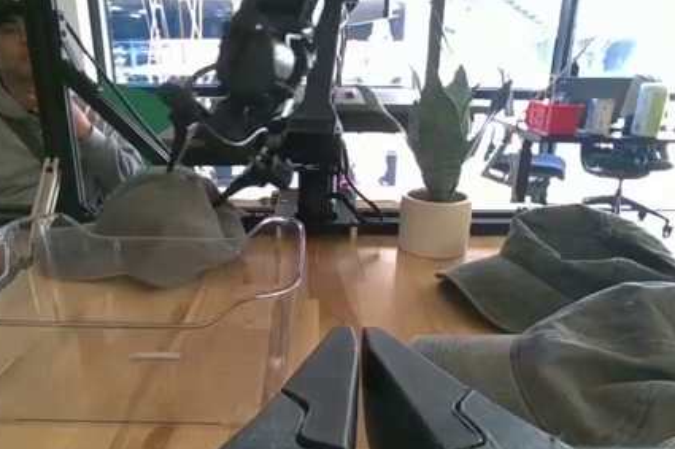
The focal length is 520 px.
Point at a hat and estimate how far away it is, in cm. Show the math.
Position in the image: (577, 249)
Endpoints: (460, 291), (647, 233)
Apparent span = √((647 - 460)² + (291 - 233)²) = 196 px
True span ≈ 21.9 cm
Depth = focal length × true span / apparent span = 520 × 21.9 / 196 = 58.1 cm
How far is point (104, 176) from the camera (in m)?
0.823
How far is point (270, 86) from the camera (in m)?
0.511
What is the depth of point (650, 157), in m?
2.892
